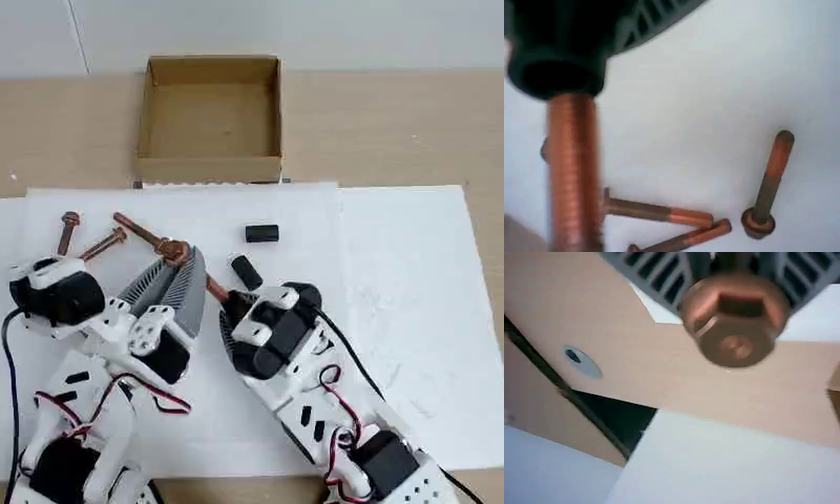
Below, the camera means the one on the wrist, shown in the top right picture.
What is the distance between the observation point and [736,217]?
21.5 cm

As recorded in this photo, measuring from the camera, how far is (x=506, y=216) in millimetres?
204

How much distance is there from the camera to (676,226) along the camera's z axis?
0.686 ft
